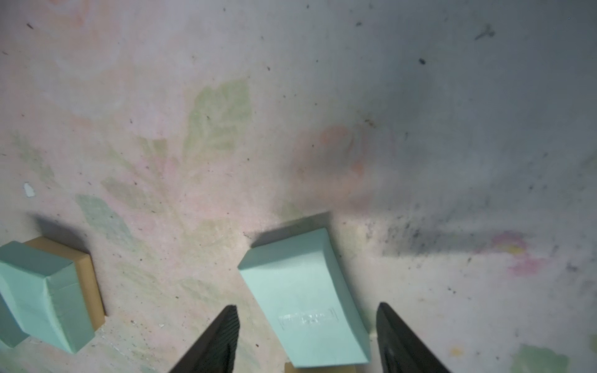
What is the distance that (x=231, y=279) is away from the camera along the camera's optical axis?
14.5cm

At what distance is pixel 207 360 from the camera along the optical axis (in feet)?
0.220

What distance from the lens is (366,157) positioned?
0.322ft

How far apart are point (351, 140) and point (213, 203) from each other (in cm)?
8.6

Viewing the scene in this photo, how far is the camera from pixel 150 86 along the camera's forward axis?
0.356ft

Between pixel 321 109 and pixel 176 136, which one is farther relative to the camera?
pixel 176 136

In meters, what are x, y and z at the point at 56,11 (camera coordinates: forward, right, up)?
(0.105, -0.122, 0.085)

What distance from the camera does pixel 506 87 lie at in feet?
0.259

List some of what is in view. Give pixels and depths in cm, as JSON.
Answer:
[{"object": "flat mint-green cardboard box", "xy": [290, 274], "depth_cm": 10.8}]

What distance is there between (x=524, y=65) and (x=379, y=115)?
50 millimetres

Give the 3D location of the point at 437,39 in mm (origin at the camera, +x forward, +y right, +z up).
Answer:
(78, 51, 53)

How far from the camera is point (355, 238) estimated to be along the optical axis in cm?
11.4

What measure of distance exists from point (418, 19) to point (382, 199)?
68 mm

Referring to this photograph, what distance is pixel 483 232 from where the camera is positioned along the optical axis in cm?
9.9

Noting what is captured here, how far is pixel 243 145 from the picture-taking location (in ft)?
0.357

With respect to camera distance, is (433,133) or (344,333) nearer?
(433,133)

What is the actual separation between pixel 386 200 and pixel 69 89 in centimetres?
18.4

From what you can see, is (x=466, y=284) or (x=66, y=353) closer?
(x=466, y=284)
